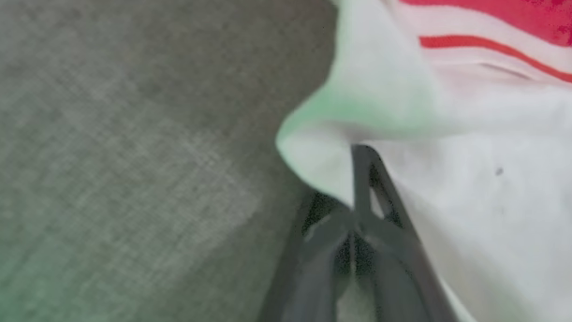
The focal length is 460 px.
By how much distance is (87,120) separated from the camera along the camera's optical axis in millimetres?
72

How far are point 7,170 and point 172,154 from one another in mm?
22

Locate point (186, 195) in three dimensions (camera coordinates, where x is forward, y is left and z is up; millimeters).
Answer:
(79, 16, -5)

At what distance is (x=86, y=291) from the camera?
0.240 feet

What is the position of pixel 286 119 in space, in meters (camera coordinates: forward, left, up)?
(0.085, 0.000, 0.008)

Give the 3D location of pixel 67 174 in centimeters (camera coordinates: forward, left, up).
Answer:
(7.1, 3.1, -0.2)

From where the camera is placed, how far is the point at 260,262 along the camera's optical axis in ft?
0.279

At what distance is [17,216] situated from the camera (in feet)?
0.226

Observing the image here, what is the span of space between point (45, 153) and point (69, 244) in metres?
0.013

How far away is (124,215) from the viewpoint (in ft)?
0.246

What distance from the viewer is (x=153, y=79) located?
0.248ft

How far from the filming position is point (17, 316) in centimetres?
7.0

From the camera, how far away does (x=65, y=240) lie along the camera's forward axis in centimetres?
7.2

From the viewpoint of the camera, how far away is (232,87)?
0.082 m

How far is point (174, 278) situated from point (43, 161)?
0.026m

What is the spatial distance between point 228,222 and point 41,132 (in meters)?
0.031

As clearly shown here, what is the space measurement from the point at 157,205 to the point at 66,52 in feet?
0.087

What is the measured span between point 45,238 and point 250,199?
0.030 metres
